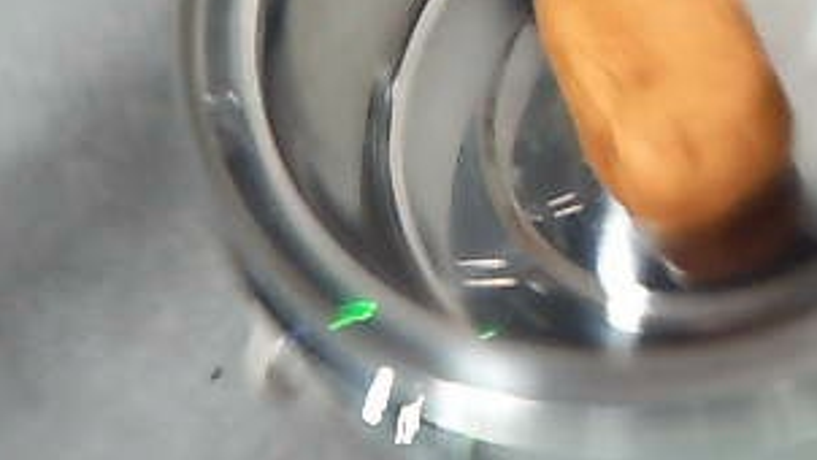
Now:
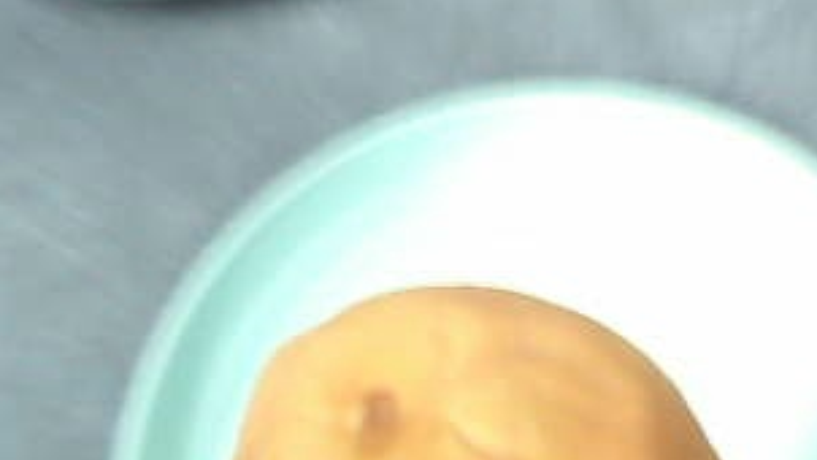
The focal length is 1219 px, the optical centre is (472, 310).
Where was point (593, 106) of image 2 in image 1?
out of view
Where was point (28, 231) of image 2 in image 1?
out of view
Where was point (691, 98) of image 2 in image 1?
out of view
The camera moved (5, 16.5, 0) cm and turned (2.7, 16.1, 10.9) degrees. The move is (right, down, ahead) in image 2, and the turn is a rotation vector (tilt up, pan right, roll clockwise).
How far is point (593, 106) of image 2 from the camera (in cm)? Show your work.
Match in image 1: out of view, so can't triangulate
Depth by eye ≈ 31.2 cm
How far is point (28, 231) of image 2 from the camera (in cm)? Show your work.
Match in image 1: out of view, so can't triangulate
Depth by eye ≈ 34.3 cm
